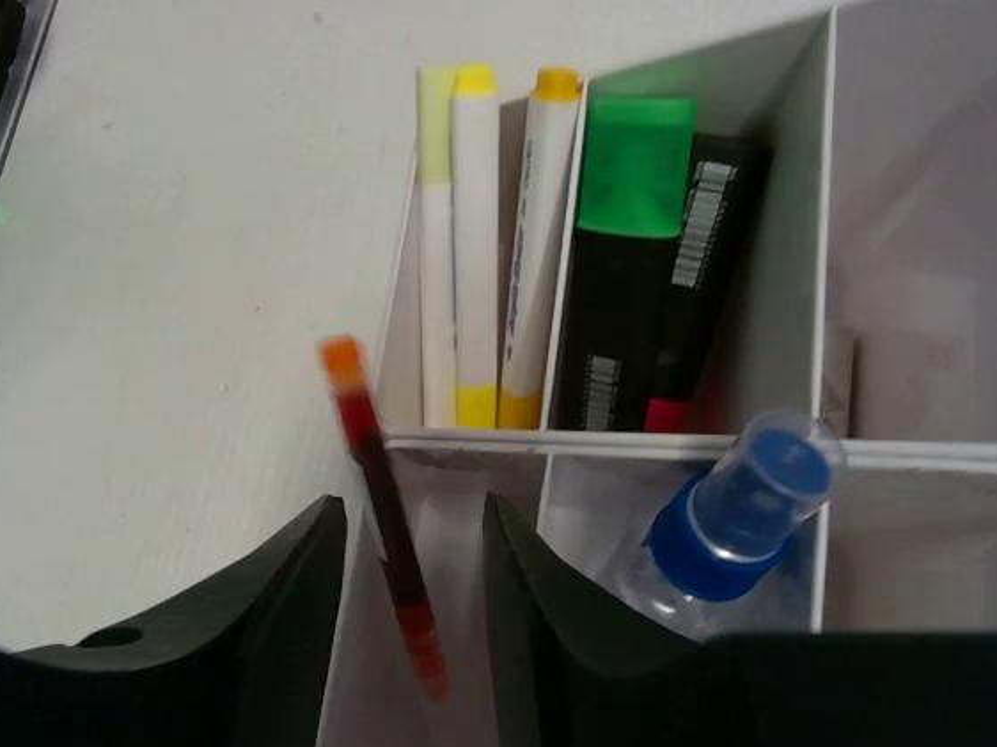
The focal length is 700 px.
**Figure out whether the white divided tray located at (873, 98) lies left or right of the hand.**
Right

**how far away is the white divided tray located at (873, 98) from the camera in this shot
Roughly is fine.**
16 centimetres

